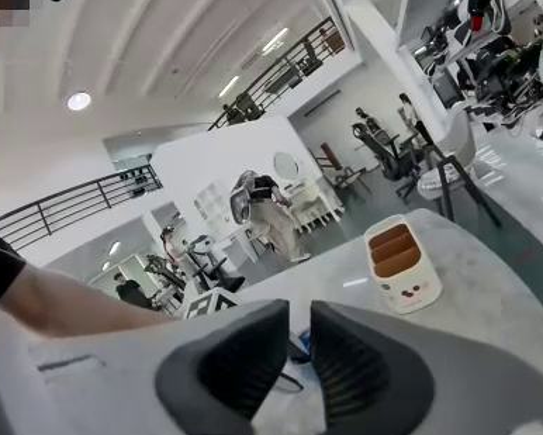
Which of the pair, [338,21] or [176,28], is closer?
[338,21]

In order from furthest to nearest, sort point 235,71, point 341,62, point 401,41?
1. point 235,71
2. point 341,62
3. point 401,41

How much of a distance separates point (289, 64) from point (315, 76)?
872 millimetres

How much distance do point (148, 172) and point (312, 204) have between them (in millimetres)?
5197

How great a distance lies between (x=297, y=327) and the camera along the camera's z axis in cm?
47.8

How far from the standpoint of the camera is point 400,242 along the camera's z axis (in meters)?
0.352

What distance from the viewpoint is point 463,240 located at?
335 millimetres

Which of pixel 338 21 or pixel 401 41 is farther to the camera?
pixel 338 21

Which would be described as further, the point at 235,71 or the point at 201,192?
the point at 235,71

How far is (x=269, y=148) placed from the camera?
12.603ft

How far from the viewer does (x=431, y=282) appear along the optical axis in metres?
0.281

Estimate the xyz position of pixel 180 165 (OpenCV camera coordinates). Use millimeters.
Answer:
(-2239, -1232, 4977)

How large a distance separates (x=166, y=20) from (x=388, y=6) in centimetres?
534.4

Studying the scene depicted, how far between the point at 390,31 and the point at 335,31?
315.7 cm

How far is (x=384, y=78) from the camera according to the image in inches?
164.32

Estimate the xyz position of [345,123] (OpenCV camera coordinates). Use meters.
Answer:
(1.940, -2.508, 5.081)

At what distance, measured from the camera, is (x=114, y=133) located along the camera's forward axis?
5256 mm

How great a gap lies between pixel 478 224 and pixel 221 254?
4.374 metres

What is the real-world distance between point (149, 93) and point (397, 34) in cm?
765.4

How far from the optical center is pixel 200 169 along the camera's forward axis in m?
4.731

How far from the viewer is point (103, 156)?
498.0 centimetres

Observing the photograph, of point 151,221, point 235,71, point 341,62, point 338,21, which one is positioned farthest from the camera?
point 235,71

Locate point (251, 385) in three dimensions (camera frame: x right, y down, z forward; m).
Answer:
(-0.011, 0.078, 0.088)
